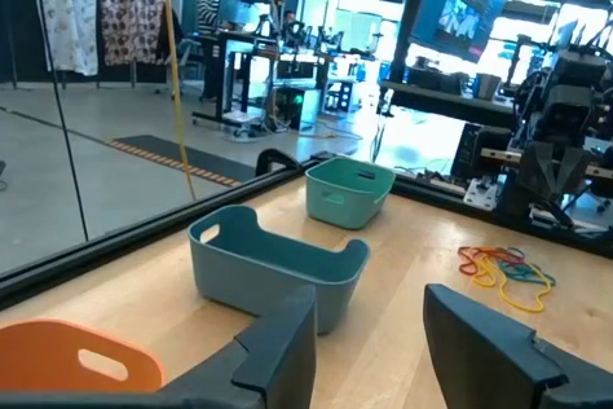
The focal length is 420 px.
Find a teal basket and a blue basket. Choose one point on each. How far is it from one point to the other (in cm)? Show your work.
Teal basket: pixel (360, 199), depth ≈ 55.0 cm
Blue basket: pixel (254, 264), depth ≈ 33.0 cm
Offset across the image ≈ 12.1 cm
Depth offset = 55.0 − 33.0 = 22.0 cm
Straight-line distance = √(offset across the image² + depth offset²) = √(12.1² + 22.0²) = 25.1 cm
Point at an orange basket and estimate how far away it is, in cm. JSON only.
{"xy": [38, 355], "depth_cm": 23.1}
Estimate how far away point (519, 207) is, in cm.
68.8
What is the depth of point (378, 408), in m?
0.297
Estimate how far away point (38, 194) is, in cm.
236.7
